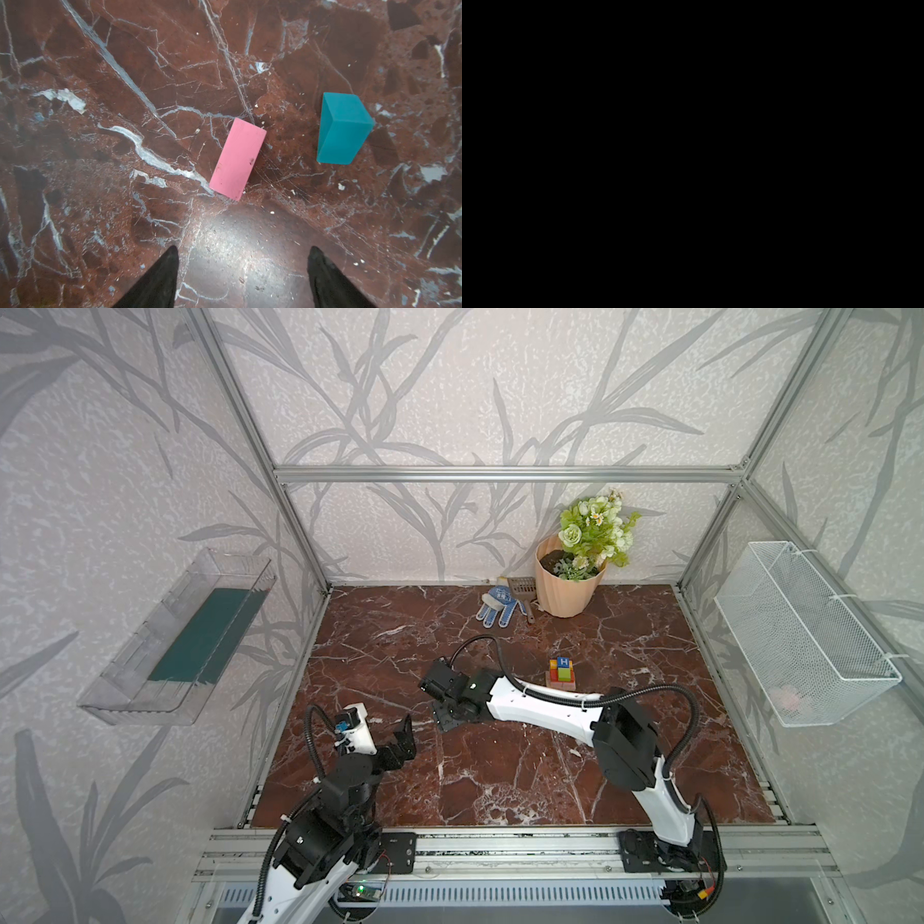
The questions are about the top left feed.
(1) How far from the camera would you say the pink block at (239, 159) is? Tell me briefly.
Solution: The camera is 0.147 m from the pink block at (239, 159).
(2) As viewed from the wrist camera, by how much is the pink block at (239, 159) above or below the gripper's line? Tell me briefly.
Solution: Around 0.018 m up, I think.
